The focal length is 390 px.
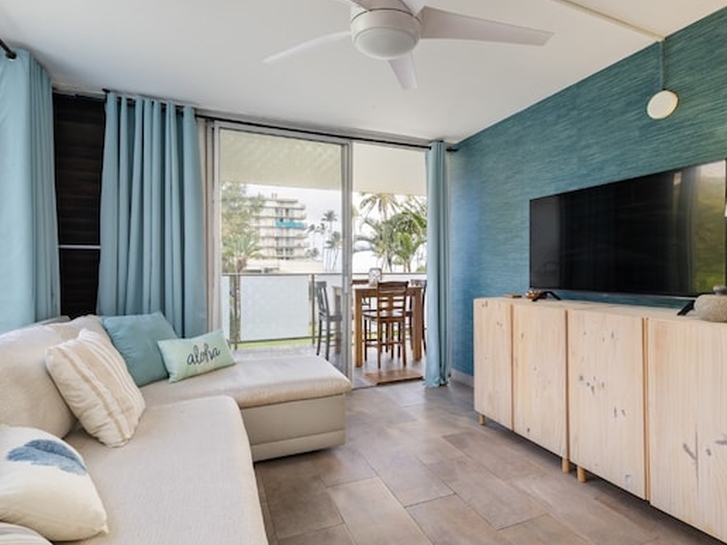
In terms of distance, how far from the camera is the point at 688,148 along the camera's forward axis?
2.09 meters

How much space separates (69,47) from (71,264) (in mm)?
1461

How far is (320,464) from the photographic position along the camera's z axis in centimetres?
233

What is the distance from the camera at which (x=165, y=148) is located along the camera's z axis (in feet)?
10.0

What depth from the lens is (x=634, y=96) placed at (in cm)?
235

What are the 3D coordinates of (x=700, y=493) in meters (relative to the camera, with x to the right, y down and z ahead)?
(1.37, 0.90, 1.57)

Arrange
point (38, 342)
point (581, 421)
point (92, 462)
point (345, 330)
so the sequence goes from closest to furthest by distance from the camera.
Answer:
1. point (92, 462)
2. point (38, 342)
3. point (581, 421)
4. point (345, 330)

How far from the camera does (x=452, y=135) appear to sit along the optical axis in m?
3.87

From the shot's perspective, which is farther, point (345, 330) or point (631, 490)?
point (345, 330)

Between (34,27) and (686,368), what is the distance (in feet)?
11.7

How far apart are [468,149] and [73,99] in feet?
10.9

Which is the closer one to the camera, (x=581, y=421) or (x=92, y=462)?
(x=92, y=462)

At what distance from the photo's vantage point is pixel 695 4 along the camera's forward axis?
74.6 inches

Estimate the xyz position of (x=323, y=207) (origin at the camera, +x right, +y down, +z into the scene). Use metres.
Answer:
(-0.38, -0.61, 3.76)

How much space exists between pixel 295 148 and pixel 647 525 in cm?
351

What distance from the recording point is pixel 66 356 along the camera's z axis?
5.35 ft

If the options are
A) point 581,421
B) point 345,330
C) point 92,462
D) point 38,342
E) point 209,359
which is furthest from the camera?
point 345,330

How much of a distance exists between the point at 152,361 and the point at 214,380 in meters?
0.40

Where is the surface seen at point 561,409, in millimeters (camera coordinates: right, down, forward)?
(1128, 778, 2224)

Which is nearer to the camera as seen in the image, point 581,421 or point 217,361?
point 581,421

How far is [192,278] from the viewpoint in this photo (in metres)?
3.09

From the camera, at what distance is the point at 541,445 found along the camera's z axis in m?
2.36

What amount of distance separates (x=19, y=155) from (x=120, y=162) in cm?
68
